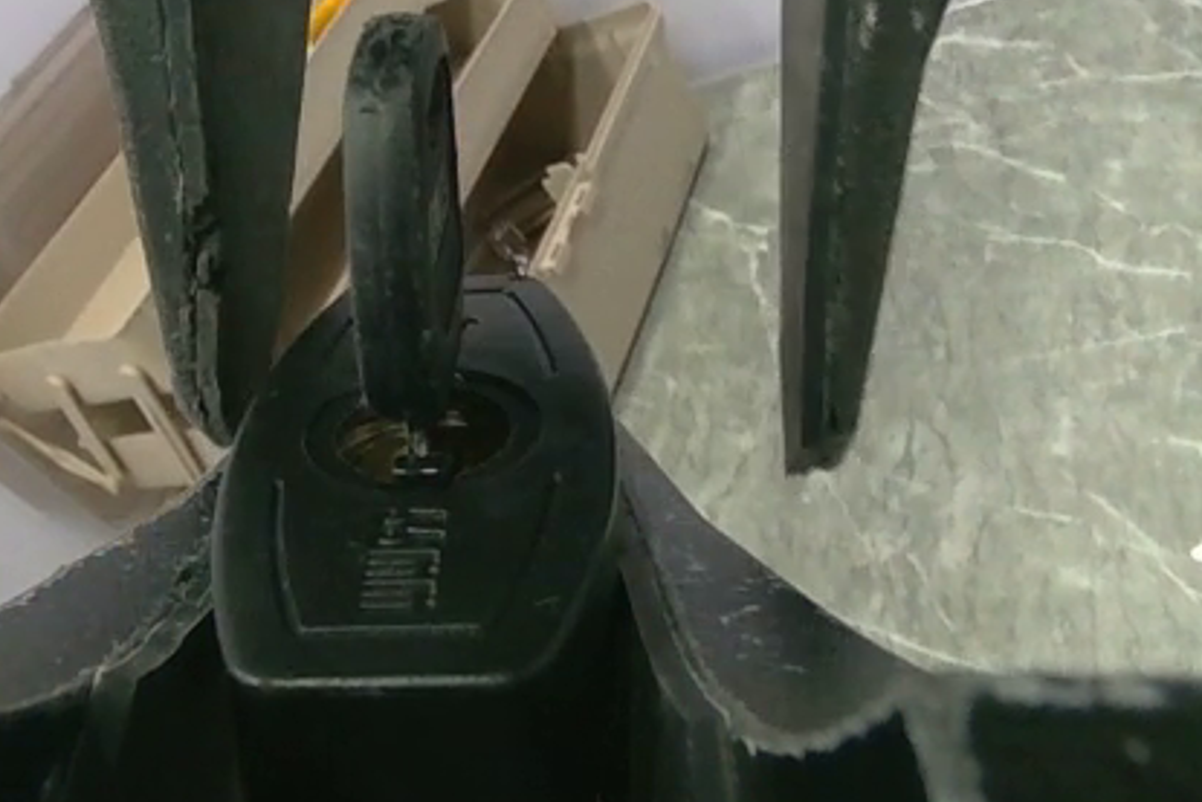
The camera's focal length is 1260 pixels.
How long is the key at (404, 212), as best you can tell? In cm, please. 3.1 cm
